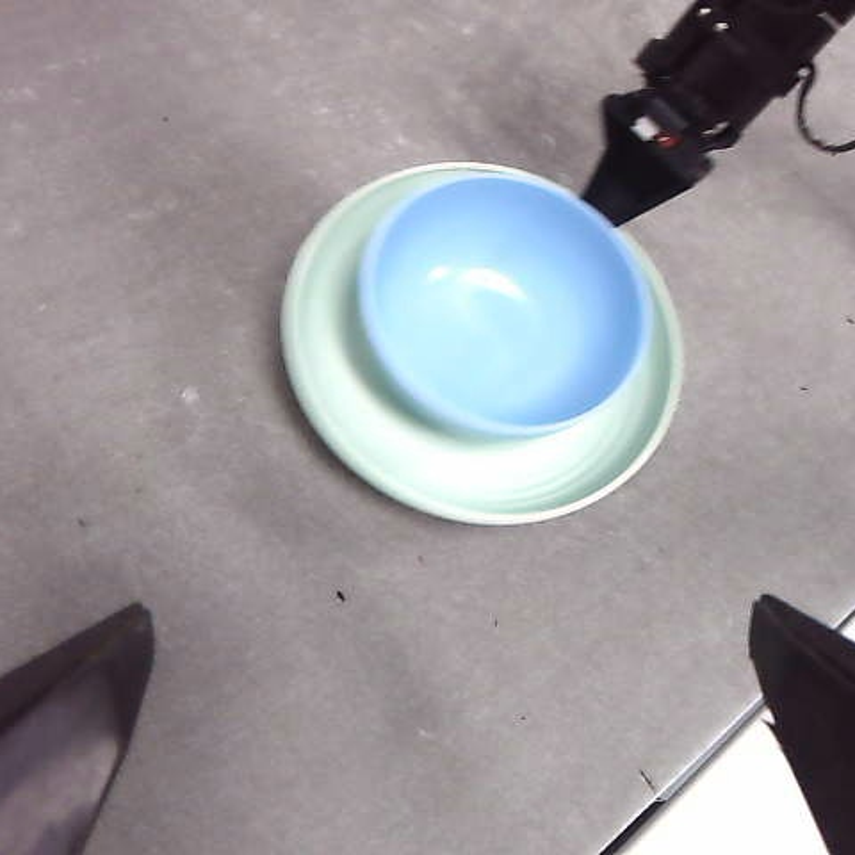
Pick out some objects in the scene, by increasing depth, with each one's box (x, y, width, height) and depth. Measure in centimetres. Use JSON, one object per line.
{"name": "light green plate", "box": [281, 164, 401, 360], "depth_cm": 40.4}
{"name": "blue bowl", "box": [358, 175, 294, 261], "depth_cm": 46.6}

